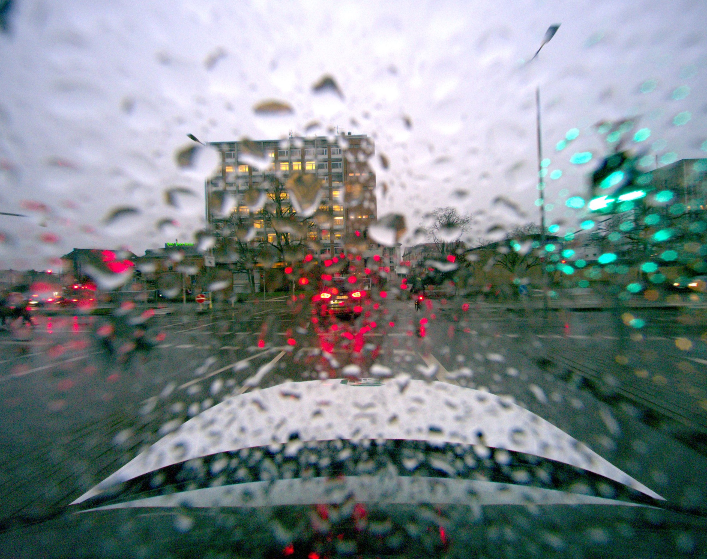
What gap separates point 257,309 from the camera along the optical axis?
62.7ft

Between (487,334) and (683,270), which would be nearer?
(487,334)

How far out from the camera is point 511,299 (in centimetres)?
1297

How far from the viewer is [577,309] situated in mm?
11805

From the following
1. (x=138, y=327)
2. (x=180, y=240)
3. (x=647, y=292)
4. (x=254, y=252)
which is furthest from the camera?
(x=254, y=252)

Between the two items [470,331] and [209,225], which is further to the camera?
[209,225]

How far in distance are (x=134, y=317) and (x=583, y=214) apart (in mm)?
6337

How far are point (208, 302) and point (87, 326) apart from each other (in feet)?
55.9

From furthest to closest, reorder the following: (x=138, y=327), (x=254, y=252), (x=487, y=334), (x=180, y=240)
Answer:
1. (x=254, y=252)
2. (x=180, y=240)
3. (x=487, y=334)
4. (x=138, y=327)

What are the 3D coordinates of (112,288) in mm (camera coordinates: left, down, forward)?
(41118, 1709, 44254)

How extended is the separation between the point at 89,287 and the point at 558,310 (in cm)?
7895

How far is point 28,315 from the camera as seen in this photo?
12.5m

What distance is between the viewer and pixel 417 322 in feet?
39.9

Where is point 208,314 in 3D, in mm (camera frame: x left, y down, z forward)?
(10027, 2422, 17642)

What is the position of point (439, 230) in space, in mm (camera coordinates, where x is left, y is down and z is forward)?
(-17356, -10141, 56974)

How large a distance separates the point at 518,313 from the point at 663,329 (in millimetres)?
5795

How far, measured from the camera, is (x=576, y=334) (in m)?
6.71

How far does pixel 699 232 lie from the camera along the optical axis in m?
29.5

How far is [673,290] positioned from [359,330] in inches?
1170

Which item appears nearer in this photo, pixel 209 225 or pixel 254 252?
pixel 209 225

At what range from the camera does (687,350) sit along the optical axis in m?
4.87

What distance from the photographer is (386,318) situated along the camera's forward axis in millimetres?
10676

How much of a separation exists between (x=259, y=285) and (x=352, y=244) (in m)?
24.9
